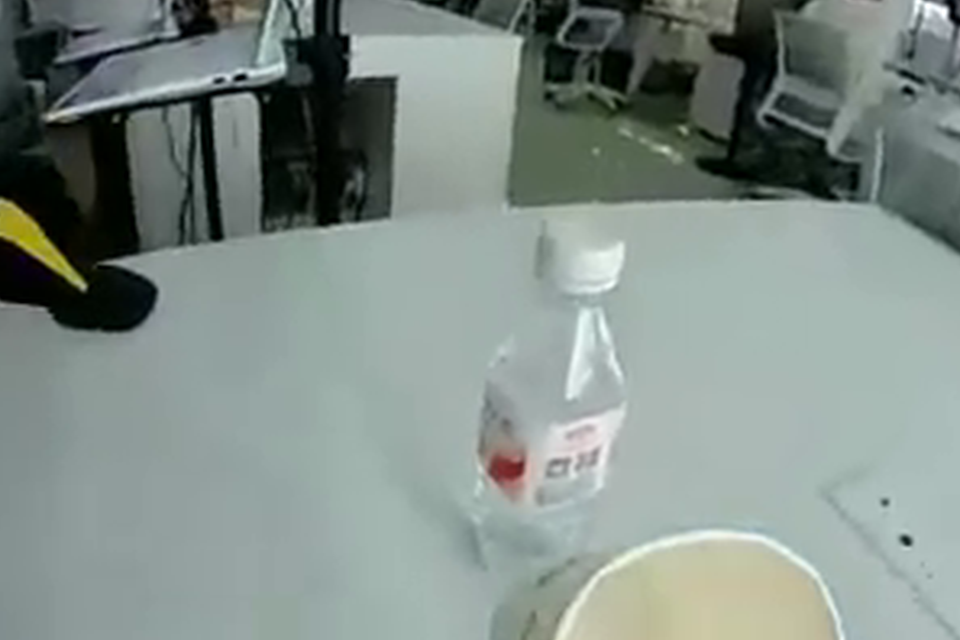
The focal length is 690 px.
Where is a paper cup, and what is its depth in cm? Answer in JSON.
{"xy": [706, 635], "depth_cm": 13.2}
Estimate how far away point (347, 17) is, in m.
2.12
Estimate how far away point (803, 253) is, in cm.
74.6
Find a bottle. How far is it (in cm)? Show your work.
Location: (557, 376)
Opposite edges: (486, 386), (622, 413)
Span in pixels = √((622 − 486)² + (413 − 386)²) = 139 px
True span ≈ 5.6 cm
Depth = focal length × true span / span in pixels = 690 × 5.6 / 139 = 27.8 cm
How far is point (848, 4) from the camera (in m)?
2.40
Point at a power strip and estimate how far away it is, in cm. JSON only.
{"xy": [906, 522], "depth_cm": 40.4}
